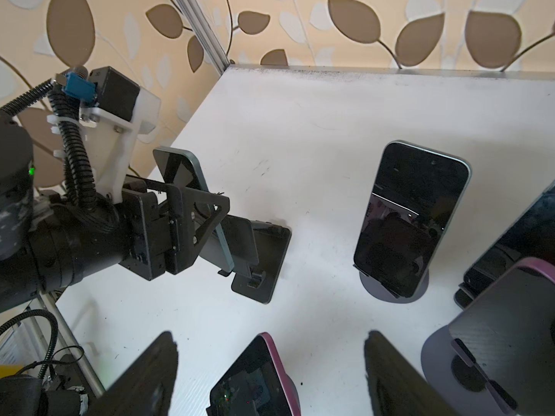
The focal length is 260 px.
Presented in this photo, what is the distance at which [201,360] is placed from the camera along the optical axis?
0.39m

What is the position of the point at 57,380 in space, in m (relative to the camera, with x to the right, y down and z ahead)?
(-0.379, 0.276, 0.437)

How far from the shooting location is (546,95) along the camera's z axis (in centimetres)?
37.6

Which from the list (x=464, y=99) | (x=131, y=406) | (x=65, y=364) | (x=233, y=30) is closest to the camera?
(x=131, y=406)

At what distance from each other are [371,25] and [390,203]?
0.40m

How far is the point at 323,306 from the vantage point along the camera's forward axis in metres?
0.36

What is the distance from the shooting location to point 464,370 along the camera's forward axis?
279mm

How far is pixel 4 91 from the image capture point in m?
0.44

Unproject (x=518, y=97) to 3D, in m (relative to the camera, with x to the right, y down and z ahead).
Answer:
(0.354, -0.153, 0.390)

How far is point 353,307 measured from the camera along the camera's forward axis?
34.4 cm

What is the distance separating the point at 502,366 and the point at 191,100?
0.78 metres

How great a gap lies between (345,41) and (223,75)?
35.3 centimetres

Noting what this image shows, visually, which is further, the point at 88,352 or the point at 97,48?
the point at 97,48

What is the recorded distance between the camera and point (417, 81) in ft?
1.53

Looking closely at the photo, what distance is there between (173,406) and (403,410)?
1.330ft

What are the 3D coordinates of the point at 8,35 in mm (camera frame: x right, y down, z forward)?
(-471, -280, 421)

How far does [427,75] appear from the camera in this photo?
1.526 feet

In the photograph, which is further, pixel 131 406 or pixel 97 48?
pixel 97 48

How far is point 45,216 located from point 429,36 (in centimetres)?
58.2

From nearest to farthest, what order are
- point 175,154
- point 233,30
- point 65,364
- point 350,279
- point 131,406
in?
1. point 131,406
2. point 175,154
3. point 350,279
4. point 65,364
5. point 233,30

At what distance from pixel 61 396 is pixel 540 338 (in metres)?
0.57

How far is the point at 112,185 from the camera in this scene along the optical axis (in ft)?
0.63

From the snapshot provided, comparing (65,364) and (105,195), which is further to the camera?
(65,364)
